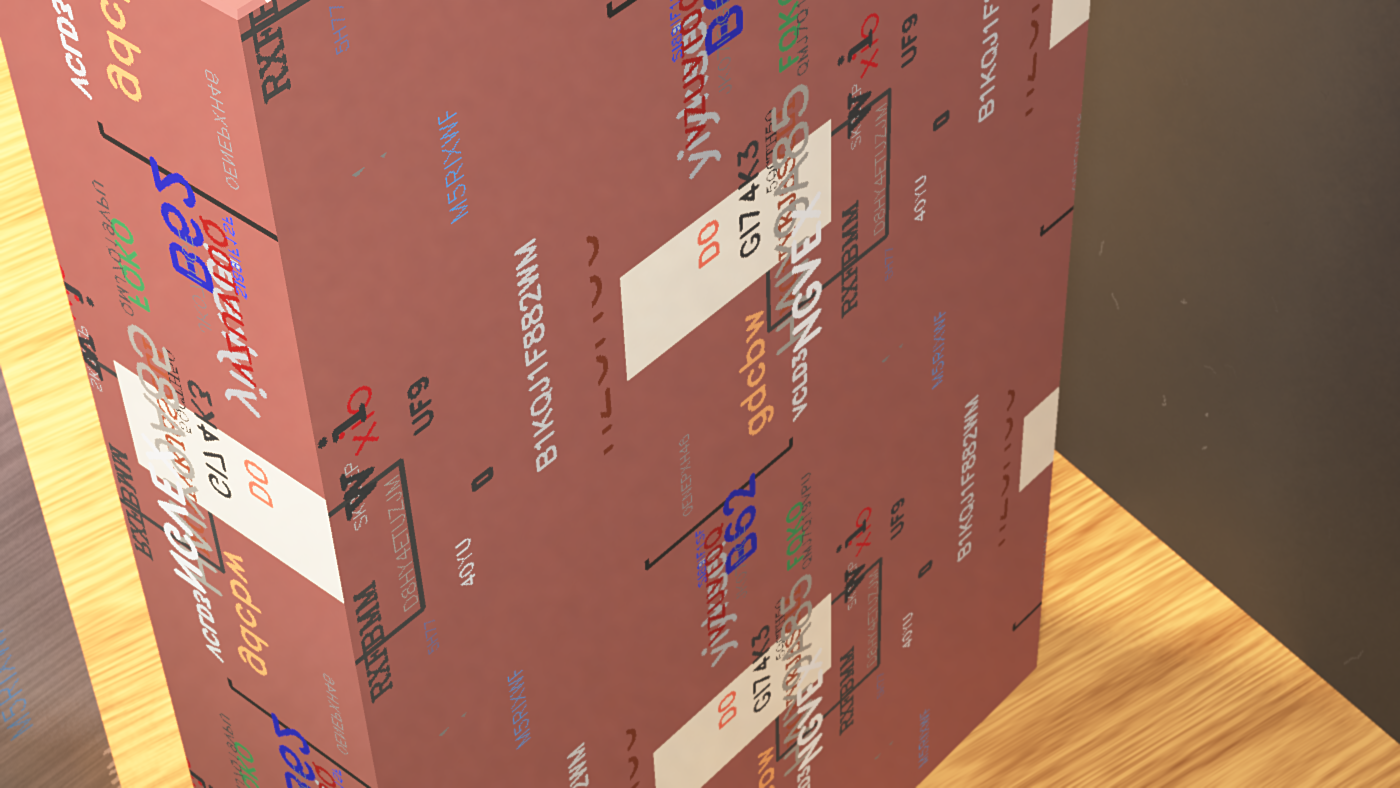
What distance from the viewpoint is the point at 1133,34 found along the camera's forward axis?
1.877 ft

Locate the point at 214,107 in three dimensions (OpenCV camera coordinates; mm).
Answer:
(-61, -36, 339)

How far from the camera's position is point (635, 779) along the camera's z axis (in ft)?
1.608

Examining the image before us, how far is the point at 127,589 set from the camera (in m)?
0.648

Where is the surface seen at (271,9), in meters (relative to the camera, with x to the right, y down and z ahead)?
(-0.052, -0.047, 0.327)

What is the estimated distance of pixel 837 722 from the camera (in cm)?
54.7

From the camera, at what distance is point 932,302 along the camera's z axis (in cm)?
49.7

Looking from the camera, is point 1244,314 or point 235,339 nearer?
point 235,339

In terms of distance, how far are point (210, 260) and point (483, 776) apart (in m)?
0.122

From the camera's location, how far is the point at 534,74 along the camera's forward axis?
373 millimetres

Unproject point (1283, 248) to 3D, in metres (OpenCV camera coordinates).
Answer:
(0.122, -0.030, 0.560)

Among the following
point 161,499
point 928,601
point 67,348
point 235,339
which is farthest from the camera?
point 67,348

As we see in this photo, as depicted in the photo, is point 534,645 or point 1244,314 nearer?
point 534,645

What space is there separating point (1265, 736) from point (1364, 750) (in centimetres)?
2.2

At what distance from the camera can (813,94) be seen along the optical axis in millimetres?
432

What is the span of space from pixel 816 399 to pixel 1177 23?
13.6 centimetres

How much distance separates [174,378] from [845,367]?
0.450 ft

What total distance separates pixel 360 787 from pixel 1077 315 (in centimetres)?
26.7

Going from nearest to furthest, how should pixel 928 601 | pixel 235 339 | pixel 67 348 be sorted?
1. pixel 235 339
2. pixel 928 601
3. pixel 67 348

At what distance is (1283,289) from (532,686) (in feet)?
0.673

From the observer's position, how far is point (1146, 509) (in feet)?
2.127

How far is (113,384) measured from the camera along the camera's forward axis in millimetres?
407
